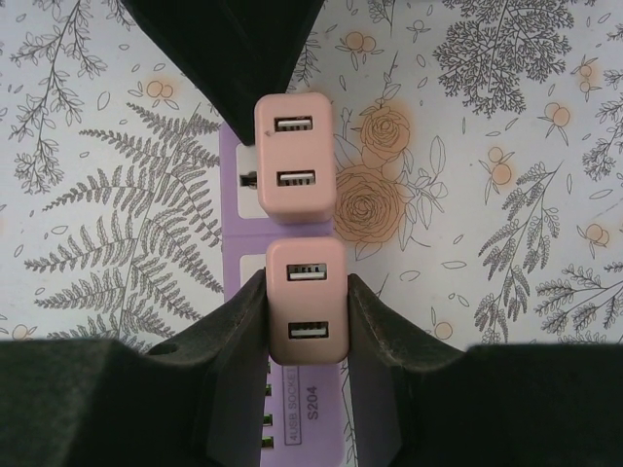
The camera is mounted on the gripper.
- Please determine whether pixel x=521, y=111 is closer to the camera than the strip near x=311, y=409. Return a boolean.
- false
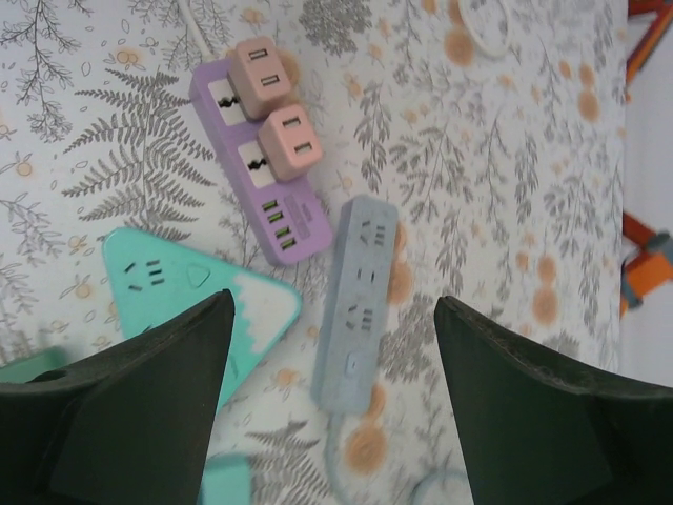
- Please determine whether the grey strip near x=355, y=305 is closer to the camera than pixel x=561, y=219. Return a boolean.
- true
